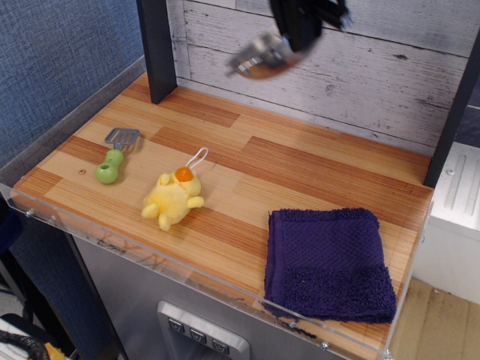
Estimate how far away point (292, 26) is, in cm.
34.2
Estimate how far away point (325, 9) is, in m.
0.310
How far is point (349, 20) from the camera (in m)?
0.310
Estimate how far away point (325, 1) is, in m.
0.314
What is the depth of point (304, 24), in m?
0.330
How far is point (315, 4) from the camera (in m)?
0.315
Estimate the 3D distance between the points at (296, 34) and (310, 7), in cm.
2.7
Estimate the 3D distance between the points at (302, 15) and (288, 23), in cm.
3.5
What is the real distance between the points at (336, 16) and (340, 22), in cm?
0.4
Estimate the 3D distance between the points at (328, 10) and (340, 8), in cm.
1.1
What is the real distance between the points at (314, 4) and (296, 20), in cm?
1.9
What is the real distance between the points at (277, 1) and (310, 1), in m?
0.030
